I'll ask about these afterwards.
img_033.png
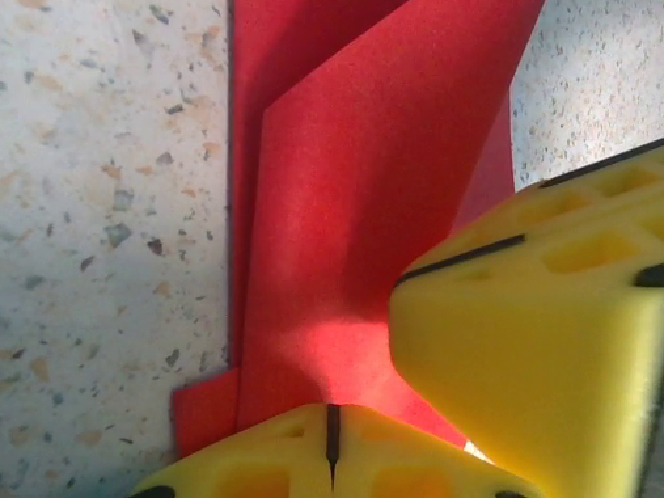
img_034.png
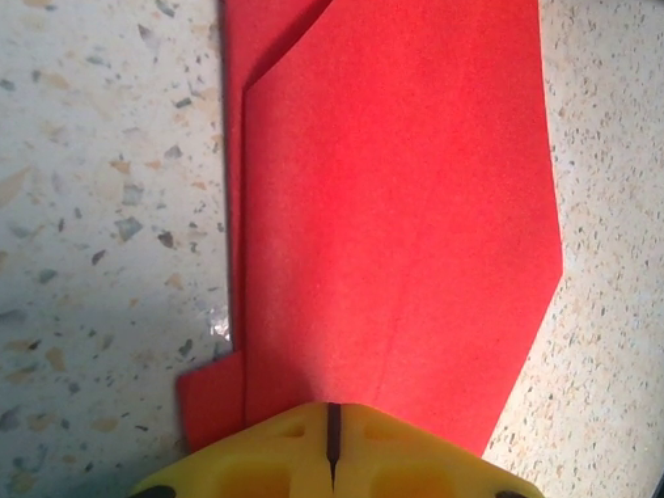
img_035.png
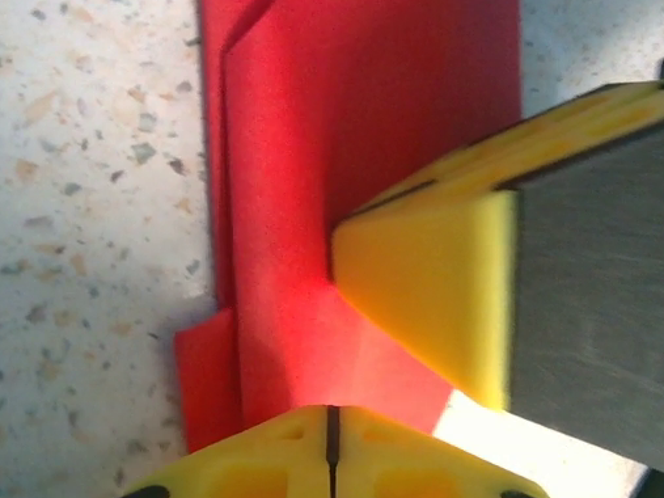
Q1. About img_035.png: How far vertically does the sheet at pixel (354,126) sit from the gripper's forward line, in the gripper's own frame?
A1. 0.048 metres up

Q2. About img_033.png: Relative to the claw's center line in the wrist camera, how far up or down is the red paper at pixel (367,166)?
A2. 0.043 metres up

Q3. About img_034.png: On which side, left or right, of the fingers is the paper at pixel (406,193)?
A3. Right

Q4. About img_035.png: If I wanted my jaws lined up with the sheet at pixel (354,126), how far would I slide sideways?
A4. 0.003 metres right

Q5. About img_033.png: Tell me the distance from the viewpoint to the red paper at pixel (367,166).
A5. 0.092 metres

